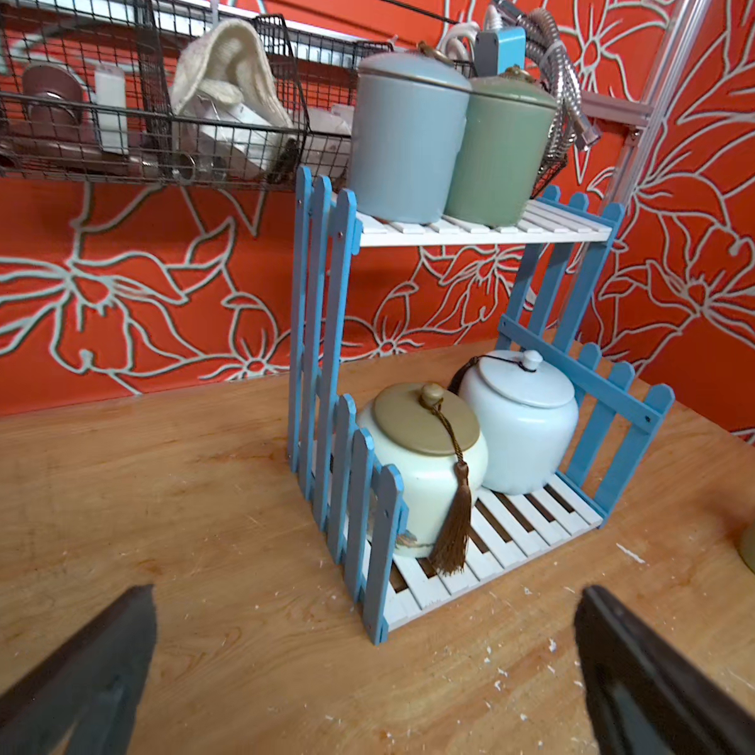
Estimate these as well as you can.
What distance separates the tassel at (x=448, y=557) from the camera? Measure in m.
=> 0.36 metres.
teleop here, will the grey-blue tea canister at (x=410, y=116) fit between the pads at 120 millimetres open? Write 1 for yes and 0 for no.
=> 1
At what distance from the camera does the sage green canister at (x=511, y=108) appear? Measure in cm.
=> 29 centimetres.
